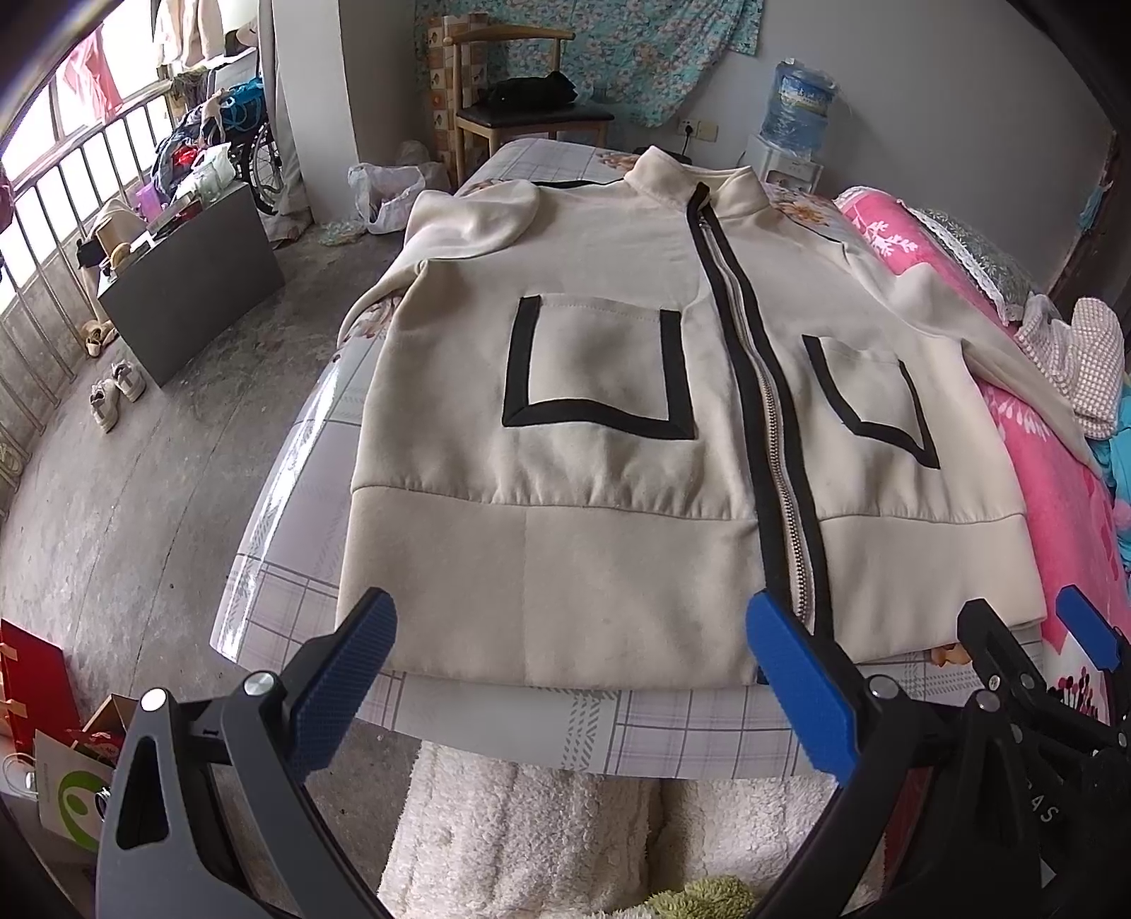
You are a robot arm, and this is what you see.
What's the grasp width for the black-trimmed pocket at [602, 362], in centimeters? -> 11.3 cm
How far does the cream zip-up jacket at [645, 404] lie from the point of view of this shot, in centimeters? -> 24.7 cm
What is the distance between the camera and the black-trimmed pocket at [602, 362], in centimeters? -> 25.7 cm
